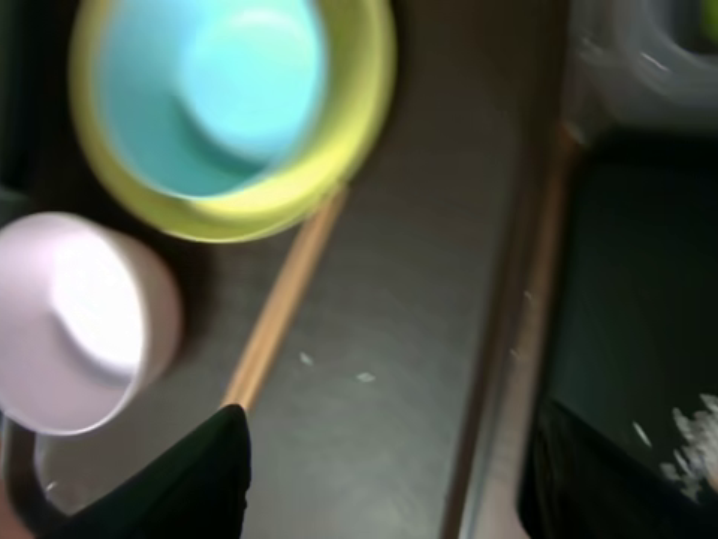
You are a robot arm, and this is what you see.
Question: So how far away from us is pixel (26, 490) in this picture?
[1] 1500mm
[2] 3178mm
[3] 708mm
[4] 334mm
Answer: 4

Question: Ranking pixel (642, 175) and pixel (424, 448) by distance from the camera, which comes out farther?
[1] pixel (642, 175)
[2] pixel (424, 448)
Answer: 2

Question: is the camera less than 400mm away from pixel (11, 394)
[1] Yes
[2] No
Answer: 1

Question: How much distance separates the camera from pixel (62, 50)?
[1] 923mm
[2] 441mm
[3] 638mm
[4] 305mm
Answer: 4

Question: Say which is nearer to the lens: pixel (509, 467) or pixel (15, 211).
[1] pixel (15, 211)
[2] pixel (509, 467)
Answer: 2

